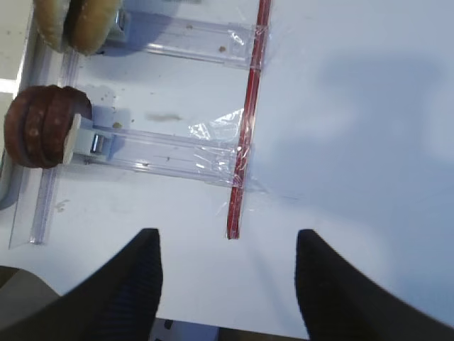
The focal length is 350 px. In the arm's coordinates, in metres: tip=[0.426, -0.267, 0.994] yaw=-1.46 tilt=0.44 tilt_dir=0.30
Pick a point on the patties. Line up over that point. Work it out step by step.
Patties: pixel (35, 128)
Going straight down, the gripper lands at: (245, 208)
Offset right in the image ≈ -0.147 m
Offset up in the image ≈ 0.062 m
Image right, in the arm's axes = (cos(yaw), sin(yaw)) = (cos(-1.46), sin(-1.46)) = (0.111, -0.994)
Image up, in the arm's axes = (-sin(yaw), cos(yaw)) = (0.994, 0.111)
Move = offset right × image right + offset up × image up = -0.147 × (0.111, -0.994) + 0.062 × (0.994, 0.111) = (0.045, 0.153) m
Target = tip + move = (0.426, -0.267) + (0.045, 0.153) = (0.471, -0.114) m
Length of the move = √(0.045² + 0.153²) = 0.159 m
Lined up already (within 0.02 m)? 0.159 ≥ 0.02, so no
